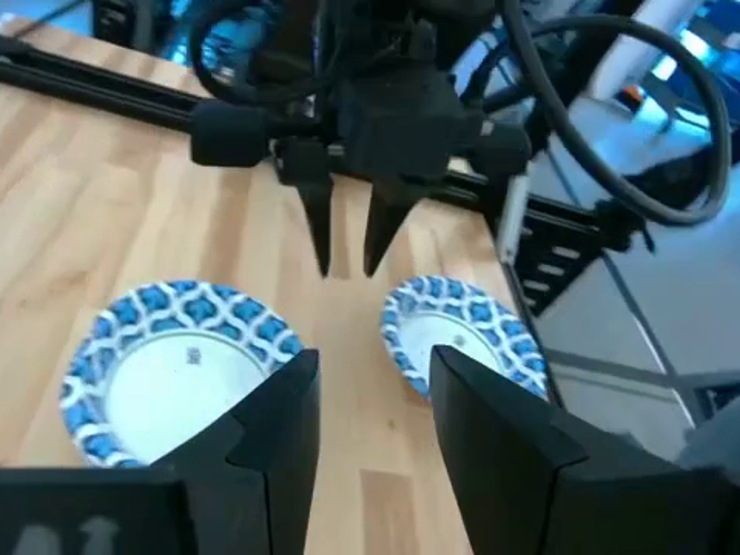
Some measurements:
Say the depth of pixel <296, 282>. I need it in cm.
54.9

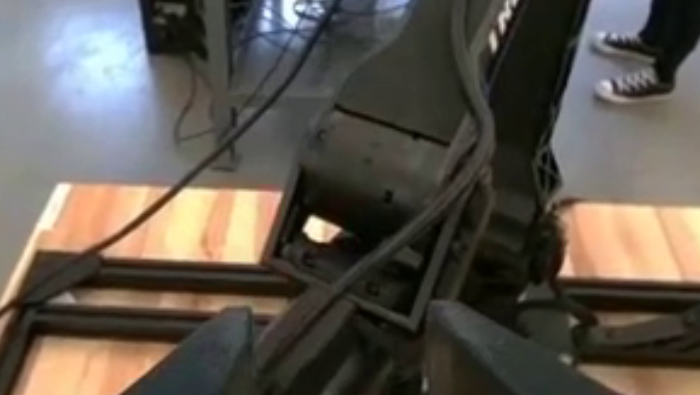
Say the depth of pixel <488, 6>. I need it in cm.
33.5

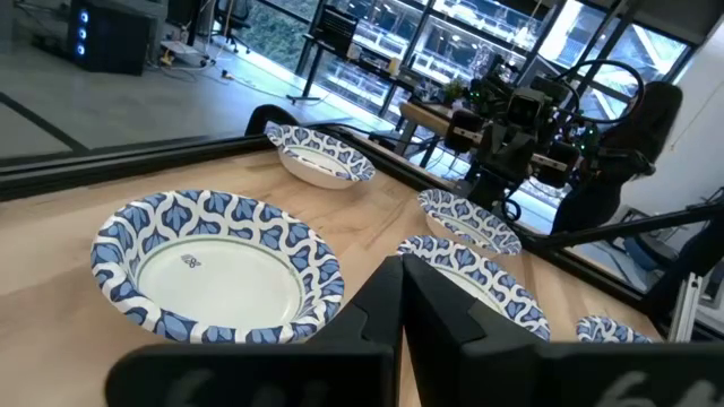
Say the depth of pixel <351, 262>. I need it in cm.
42.2

